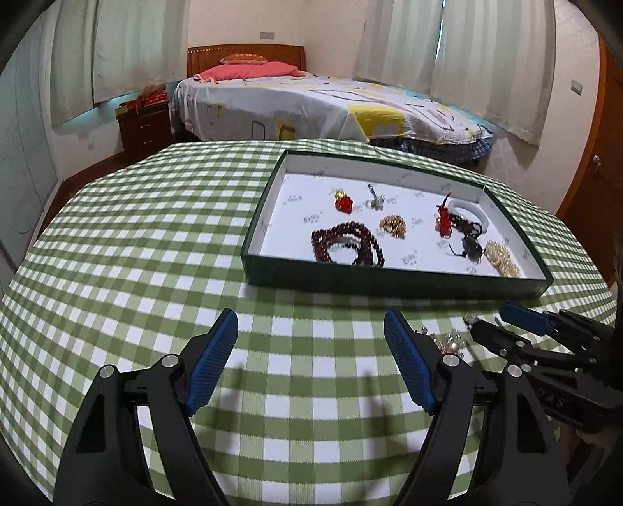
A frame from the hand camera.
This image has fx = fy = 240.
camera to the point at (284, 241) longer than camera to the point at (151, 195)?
Nope.
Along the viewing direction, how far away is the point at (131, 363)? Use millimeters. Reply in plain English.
Roughly 121 mm from the viewpoint.
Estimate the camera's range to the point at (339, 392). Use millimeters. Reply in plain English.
That's 130 mm.
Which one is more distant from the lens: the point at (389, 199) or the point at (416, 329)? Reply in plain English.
I'd go with the point at (389, 199).
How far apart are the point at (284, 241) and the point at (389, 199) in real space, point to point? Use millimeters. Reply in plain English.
Straight line: 160 mm.
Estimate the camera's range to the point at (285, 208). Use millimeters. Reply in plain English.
Close to 264 mm.
